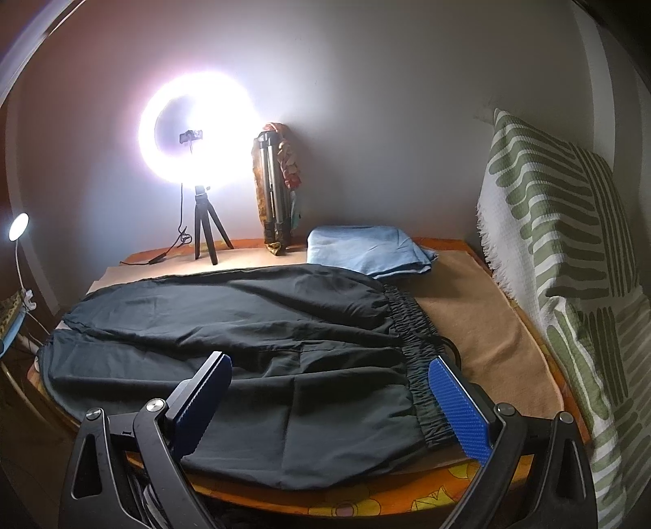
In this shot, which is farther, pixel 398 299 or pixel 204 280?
pixel 204 280

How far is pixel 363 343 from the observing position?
13.09 inches

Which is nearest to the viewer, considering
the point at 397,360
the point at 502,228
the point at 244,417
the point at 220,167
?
the point at 244,417

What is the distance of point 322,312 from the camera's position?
38.7 centimetres

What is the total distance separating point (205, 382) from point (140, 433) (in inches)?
1.46

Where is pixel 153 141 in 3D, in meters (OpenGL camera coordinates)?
(-0.475, 0.378, -0.482)

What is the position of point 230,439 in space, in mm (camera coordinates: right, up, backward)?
(-109, -179, -224)

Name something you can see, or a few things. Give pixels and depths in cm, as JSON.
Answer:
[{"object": "small tripod", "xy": [207, 232], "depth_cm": 58.8}, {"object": "table", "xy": [479, 325], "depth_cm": 38.1}]

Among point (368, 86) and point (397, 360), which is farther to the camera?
point (368, 86)

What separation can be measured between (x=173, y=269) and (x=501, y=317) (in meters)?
0.796

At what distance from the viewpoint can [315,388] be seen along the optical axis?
10.66 inches

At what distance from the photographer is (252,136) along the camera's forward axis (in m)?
0.549

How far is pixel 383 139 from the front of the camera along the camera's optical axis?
559 mm

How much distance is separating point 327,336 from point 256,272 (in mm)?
218

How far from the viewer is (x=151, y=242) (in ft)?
2.360

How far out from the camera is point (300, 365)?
0.299 meters

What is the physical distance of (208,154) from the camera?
0.548m

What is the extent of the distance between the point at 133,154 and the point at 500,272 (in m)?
1.077
